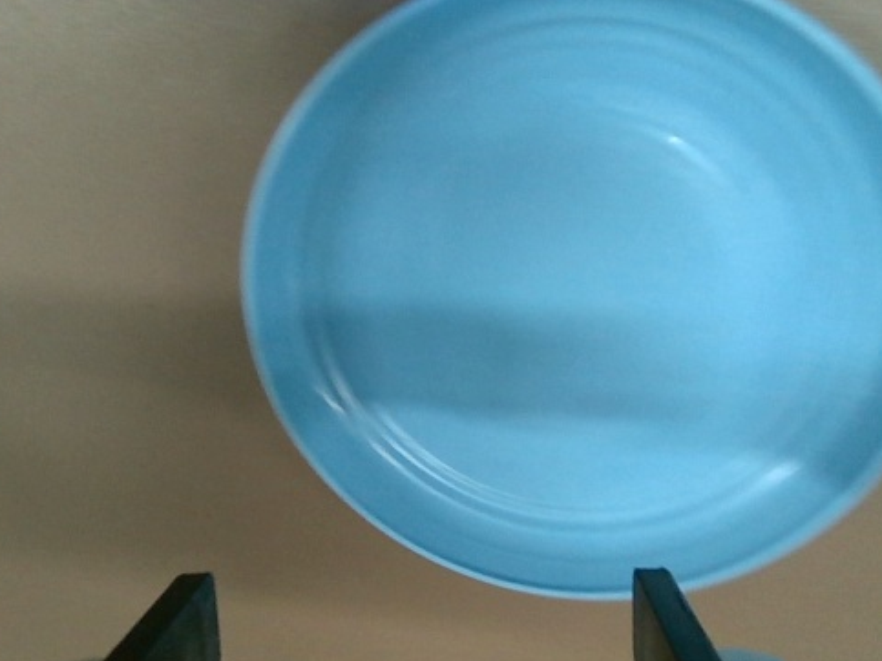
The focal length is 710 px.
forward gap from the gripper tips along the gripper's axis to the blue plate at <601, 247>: 6 centimetres
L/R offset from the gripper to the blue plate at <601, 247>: 5 centimetres to the right
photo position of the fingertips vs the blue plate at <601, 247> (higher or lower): lower
